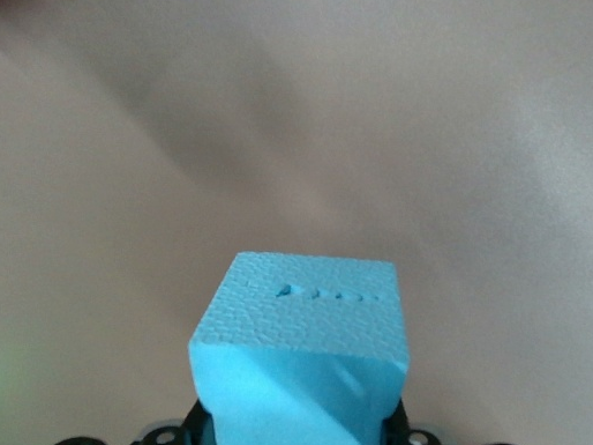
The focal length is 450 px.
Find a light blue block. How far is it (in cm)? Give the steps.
Position in the image: (300, 360)
Edges: (193, 372), (401, 389)
Apparent span = √((401 − 193)² + (389 − 372)²) = 209 px
Real span ≈ 5.7 cm
Depth = focal length × real span ÷ apparent span = 450 × 5.7 ÷ 209 = 12.3 cm
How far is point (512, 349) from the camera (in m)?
0.318
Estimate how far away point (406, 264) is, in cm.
29.0
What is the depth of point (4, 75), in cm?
25.4
